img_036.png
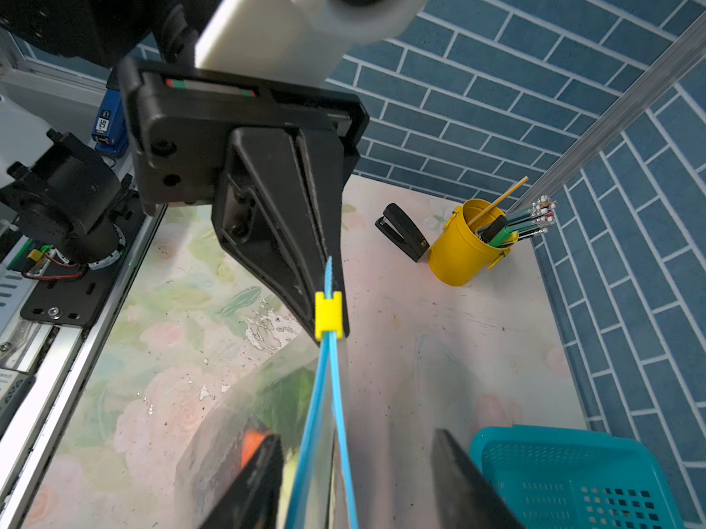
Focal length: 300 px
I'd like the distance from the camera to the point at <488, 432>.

About 32 cm.

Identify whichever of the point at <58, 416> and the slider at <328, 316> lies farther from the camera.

The point at <58, 416>.

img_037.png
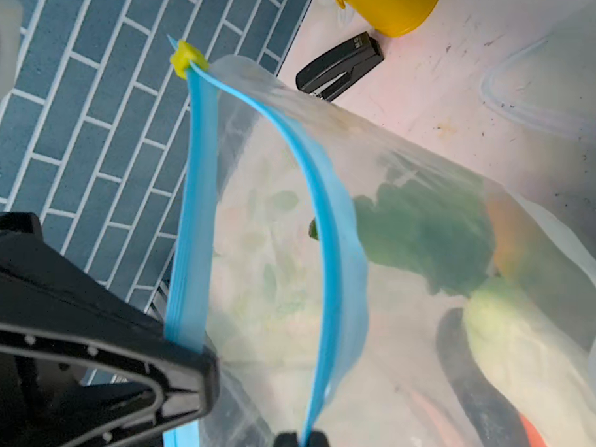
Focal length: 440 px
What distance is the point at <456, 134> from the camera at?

About 44 cm.

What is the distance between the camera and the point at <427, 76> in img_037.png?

About 47 cm.

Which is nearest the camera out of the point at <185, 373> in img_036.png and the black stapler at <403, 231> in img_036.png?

The point at <185, 373> in img_036.png.

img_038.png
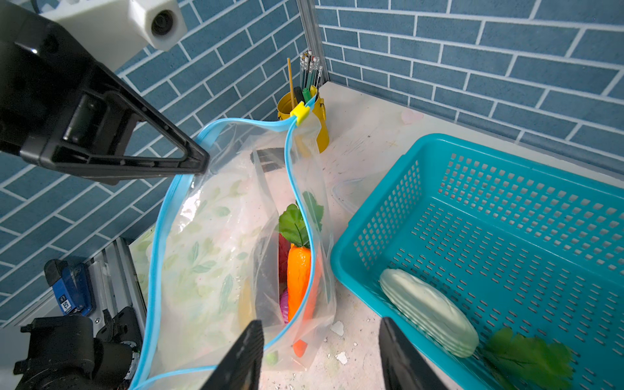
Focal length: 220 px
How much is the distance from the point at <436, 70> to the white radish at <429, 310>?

About 46 cm.

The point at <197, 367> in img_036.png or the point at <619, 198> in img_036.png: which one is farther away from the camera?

The point at <619, 198> in img_036.png.

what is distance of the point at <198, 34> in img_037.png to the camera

About 60 cm.

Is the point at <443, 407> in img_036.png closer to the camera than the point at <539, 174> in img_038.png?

Nope.

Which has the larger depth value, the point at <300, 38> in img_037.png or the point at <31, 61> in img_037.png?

The point at <300, 38> in img_037.png.

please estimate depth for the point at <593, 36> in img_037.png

About 37 cm.

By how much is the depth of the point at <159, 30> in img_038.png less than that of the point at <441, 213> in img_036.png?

48 cm.

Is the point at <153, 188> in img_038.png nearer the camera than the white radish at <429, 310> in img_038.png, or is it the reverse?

The white radish at <429, 310> in img_038.png.

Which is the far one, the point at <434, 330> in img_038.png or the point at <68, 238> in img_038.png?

The point at <68, 238> in img_038.png.

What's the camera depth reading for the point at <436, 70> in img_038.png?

About 48 cm.

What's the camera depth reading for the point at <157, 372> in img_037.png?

About 12 cm.

